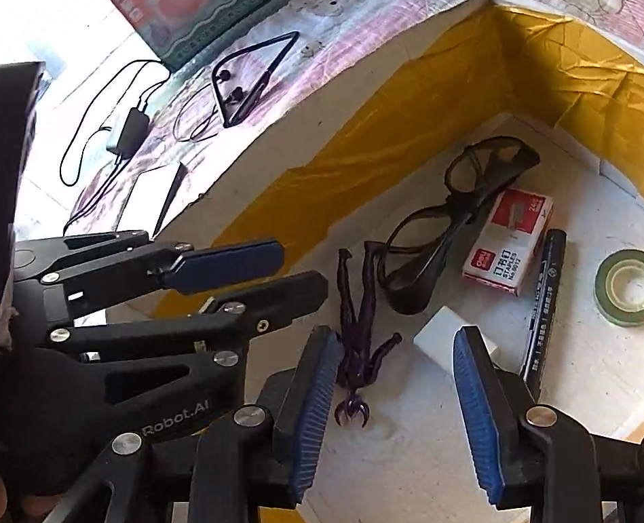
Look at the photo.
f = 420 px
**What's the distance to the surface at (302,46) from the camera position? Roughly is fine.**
44cm

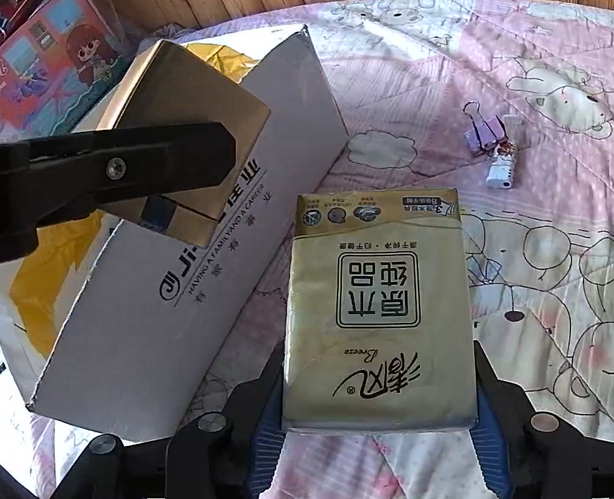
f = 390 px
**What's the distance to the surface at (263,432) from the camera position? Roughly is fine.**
8cm

